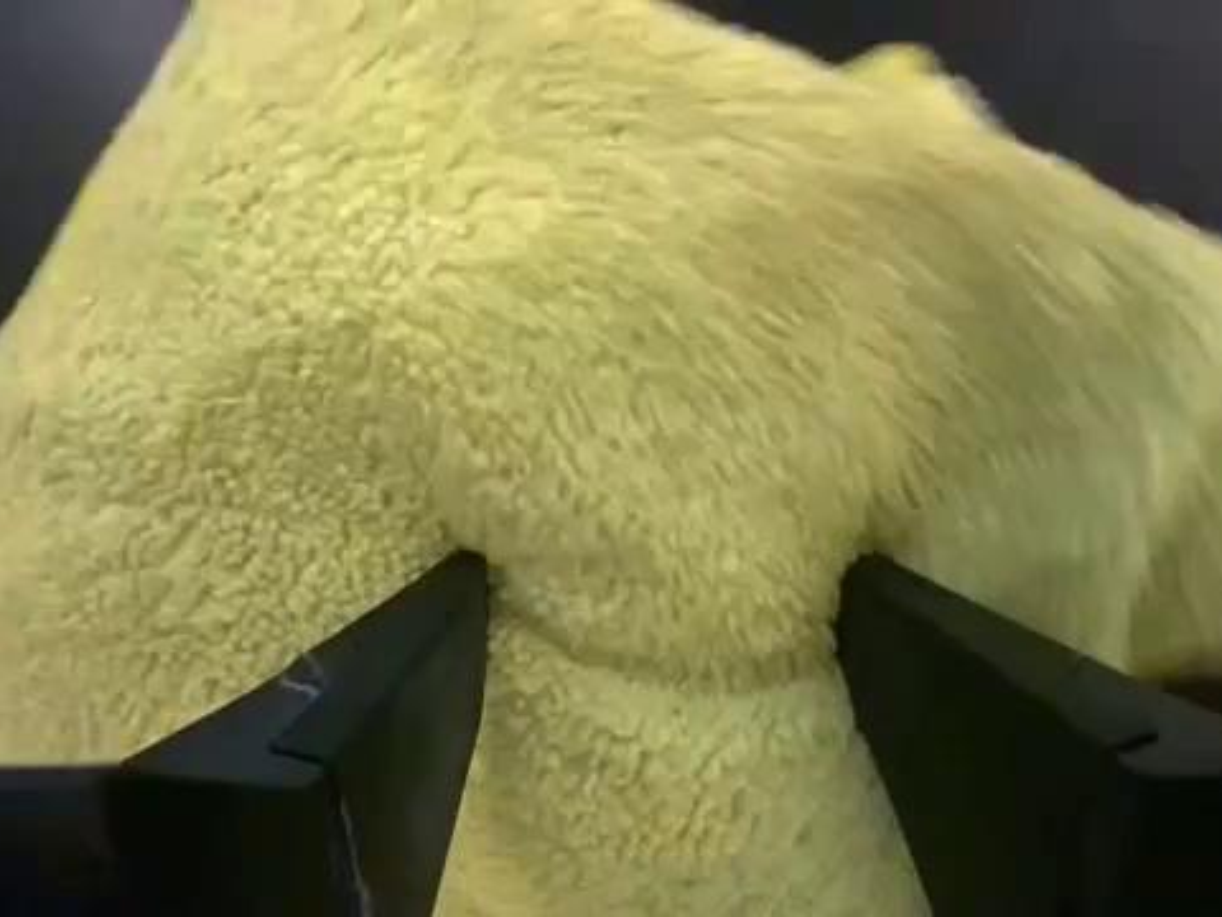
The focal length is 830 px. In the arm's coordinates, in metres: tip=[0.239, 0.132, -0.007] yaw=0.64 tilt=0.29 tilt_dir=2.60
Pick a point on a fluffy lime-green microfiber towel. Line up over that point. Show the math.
Fluffy lime-green microfiber towel: at (635, 383)
Spot straight below the gripper: (685, 600)
Offset right in the image ≈ -0.006 m
Offset up in the image ≈ 0.028 m
Image right, in the arm's axes = (cos(yaw), sin(yaw)) = (cos(0.64), sin(0.64)) = (0.802, 0.597)
Image up, in the arm's axes = (-sin(yaw), cos(yaw)) = (-0.597, 0.802)
Move = offset right * image right + offset up * image up = -0.006 * (0.802, 0.597) + 0.028 * (-0.597, 0.802) = (-0.022, 0.019) m
Target = tip + move = (0.239, 0.132) + (-0.022, 0.019) = (0.217, 0.151) m
Distance to move = sqrt((-0.022)^2 + 0.019^2) = 0.029 m
Lined up before the move (within 0.02 m)? 0.029 >= 0.02, so no
